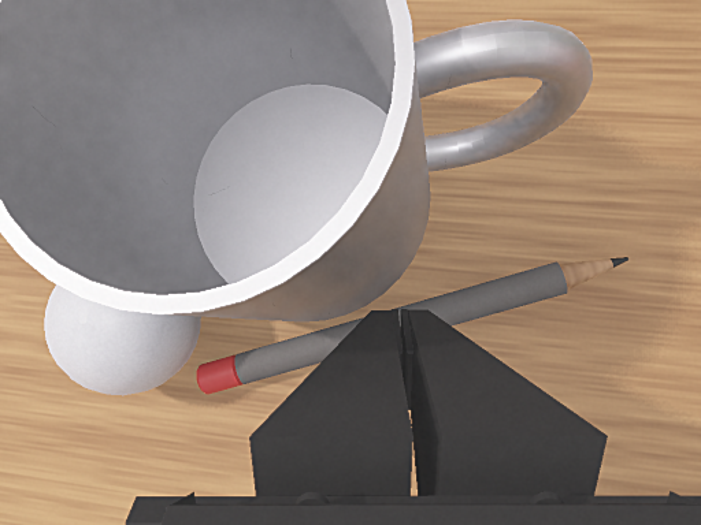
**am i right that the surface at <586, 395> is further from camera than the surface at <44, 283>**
no

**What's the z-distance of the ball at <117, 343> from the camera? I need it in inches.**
about 6.2 inches

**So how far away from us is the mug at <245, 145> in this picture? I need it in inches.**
about 7.7 inches

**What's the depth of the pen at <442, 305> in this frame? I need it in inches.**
about 6.9 inches

